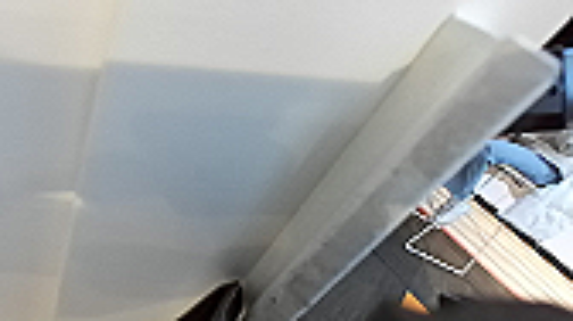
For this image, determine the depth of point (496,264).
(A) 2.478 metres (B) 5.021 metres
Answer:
A
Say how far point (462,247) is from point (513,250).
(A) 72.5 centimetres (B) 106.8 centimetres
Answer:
A
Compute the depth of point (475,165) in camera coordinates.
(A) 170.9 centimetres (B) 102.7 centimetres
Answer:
A
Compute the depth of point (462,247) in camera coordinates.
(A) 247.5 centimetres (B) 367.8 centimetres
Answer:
A
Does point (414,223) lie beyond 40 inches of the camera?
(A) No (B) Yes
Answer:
B
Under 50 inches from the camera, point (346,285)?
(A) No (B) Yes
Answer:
A
